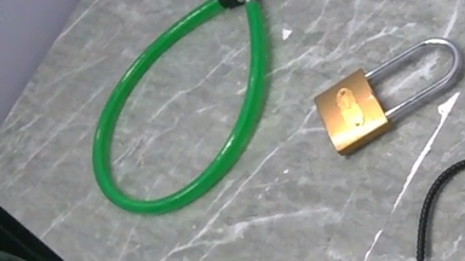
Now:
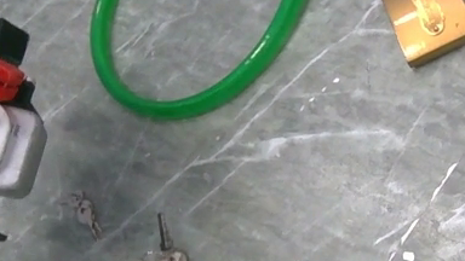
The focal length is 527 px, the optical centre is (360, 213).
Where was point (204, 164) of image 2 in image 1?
[183, 250]
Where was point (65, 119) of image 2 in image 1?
[72, 222]
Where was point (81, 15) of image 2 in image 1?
[86, 136]
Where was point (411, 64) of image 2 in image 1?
[341, 153]
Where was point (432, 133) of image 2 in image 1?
[362, 207]
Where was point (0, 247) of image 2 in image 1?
out of view
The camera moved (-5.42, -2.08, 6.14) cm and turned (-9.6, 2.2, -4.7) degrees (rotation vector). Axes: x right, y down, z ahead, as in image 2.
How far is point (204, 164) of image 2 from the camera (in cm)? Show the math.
In image 1: (183, 250)
Lens distortion: small
With the camera's turn undone = (183, 250) rotated by (9.6, -2.2, 4.7) degrees = (160, 146)
Shift in x = 160 − 204 = -44 px
Pixels from centre = 160 − 360 = -200 px
Depth = (focal length × move right − pixels from centre × move ahead) ÷ shift = (527 × (-5.42) − (-200) × 6.14) ÷ (-44) = (-2856.34 − (-1228)) ÷ (-44) = -1628.34 ÷ (-44) = 37.0 cm
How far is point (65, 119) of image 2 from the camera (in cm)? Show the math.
In image 1: (72, 222)
Lens distortion: small
With the camera's turn undone = (72, 222) rotated by (9.6, -2.2, 4.7) degrees = (44, 107)
Shift in x = 44 − 65 = -21 px
Pixels from centre = 44 − 360 = -316 px
Depth = (focal length × move right − pixels from centre × move ahead) ÷ shift = (527 × (-5.42) − (-316) × 6.14) ÷ (-21) = (-2856.34 − (-1940.24)) ÷ (-21) = -916.1 ÷ (-21) = 43.6 cm
